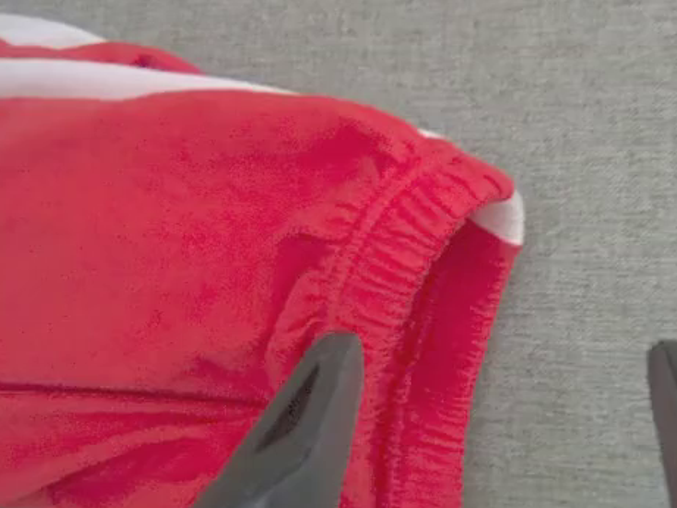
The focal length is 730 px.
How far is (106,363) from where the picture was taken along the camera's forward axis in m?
0.191

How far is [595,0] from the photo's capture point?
17.1cm

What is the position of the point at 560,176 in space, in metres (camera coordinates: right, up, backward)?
(0.052, 0.018, -0.165)

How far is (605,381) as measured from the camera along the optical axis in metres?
0.153

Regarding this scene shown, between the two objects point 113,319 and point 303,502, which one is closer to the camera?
point 303,502

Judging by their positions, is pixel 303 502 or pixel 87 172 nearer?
pixel 303 502

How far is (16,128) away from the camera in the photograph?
0.686ft

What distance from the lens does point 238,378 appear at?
0.592 ft

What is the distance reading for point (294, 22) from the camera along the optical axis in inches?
8.06

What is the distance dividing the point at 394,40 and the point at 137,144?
0.069 meters

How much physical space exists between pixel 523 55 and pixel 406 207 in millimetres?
58

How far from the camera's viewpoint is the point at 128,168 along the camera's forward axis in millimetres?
192

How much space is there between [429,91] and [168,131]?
64 mm

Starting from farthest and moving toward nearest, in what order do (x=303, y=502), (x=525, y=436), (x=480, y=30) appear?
(x=480, y=30)
(x=525, y=436)
(x=303, y=502)

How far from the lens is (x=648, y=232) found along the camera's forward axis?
0.155 metres

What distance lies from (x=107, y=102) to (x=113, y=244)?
0.124ft

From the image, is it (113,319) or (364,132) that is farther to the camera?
(113,319)

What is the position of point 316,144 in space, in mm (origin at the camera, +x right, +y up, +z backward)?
(-4, 25, -169)

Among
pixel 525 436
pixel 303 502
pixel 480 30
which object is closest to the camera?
pixel 303 502

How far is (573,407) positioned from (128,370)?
10.8cm

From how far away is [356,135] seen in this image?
0.164 metres

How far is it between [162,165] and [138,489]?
0.082 m

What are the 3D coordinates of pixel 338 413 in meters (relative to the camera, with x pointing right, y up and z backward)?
(0.000, -0.020, -0.094)
